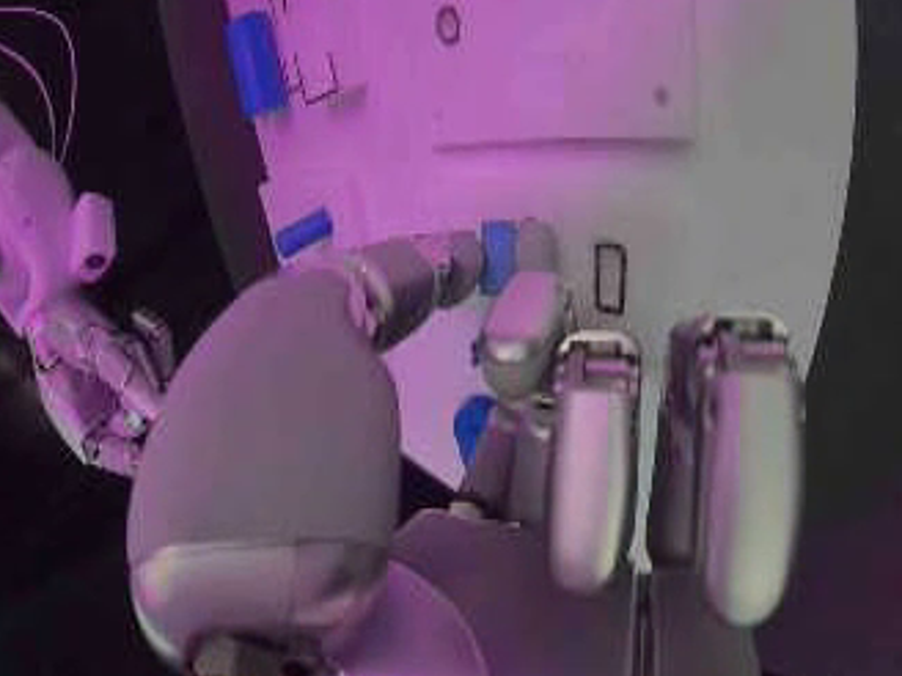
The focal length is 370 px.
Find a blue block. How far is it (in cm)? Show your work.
Location: (251, 39)
Opposite edges: (243, 14), (267, 110)
Apparent size = sqrt((267 - 243)^2 + (110 - 14)^2) = 99 px
Real size ≈ 5.8 cm
Distance = focal length * real size / apparent size = 370 * 5.8 / 99 = 21.7 cm
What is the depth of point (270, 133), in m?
0.278
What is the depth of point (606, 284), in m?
0.130
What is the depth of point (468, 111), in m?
0.142
